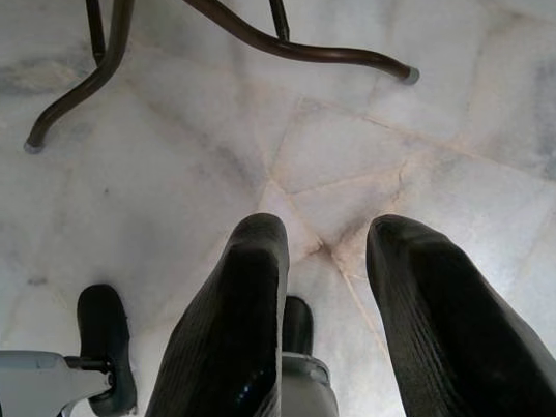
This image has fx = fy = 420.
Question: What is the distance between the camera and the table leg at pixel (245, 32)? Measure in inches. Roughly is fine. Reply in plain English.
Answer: Seen from the camera, the table leg at pixel (245, 32) lies at a depth of 19in.

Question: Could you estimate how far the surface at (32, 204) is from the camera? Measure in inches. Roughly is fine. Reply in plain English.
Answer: The estimated depth of the surface at (32, 204) from the camera is 27in.

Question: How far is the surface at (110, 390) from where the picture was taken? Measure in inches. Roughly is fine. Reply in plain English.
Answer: The surface at (110, 390) sits 23in from the camera.

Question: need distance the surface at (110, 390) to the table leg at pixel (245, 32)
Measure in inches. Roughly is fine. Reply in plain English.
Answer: The estimated distance from the table leg at pixel (245, 32) to the surface at (110, 390) is 21in.

